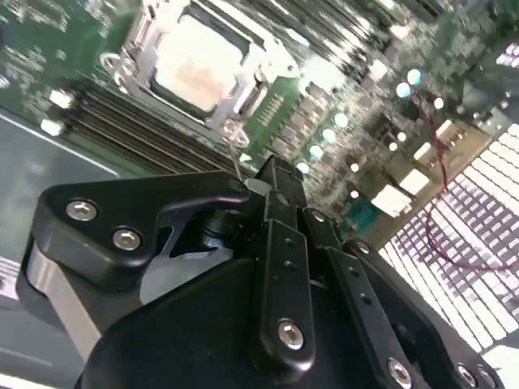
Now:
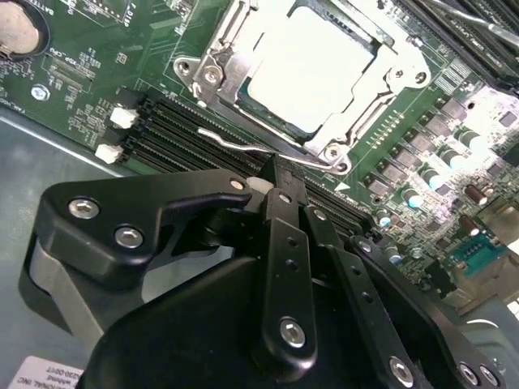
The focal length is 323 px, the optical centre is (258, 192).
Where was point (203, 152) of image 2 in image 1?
[130, 129]
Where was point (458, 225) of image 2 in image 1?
[346, 191]
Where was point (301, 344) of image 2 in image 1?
on the gripper
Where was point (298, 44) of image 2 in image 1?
[188, 44]
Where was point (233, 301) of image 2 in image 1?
on the gripper
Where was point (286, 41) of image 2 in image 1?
[179, 42]
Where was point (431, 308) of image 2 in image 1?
on the gripper
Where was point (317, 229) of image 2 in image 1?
on the gripper
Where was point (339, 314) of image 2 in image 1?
on the gripper
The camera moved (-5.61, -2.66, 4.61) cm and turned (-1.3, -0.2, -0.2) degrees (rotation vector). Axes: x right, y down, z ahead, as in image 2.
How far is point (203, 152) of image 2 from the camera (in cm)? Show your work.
In image 1: (130, 129)
Lens distortion: small
Without the rotation = (130, 129) rotated by (1.3, 0.2, 0.2) degrees = (131, 121)
Parallax in x = 131 − 203 = -72 px
Pixels from centre = 131 − 258 = -127 px
Depth = (focal length × move right − pixels from centre × move ahead) ÷ parallax = (323 × (-5.61) − (-127) × 4.61) ÷ (-72) = (-1812.03 − (-585.47)) ÷ (-72) = -1226.56 ÷ (-72) = 17.0 cm
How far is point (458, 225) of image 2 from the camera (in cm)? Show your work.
In image 1: (346, 191)
Lens distortion: small
Without the rotation = (346, 191) rotated by (1.3, 0.2, 0.2) degrees = (347, 184)
Parallax in x = 347 − 458 = -111 px
Pixels from centre = 347 − 258 = 89 px
Depth = (focal length × move right − pixels from centre × move ahead) ÷ parallax = (323 × (-5.61) − 89 × 4.61) ÷ (-111) = (-1812.03 − 410.29) ÷ (-111) = -2222.32 ÷ (-111) = 20.0 cm
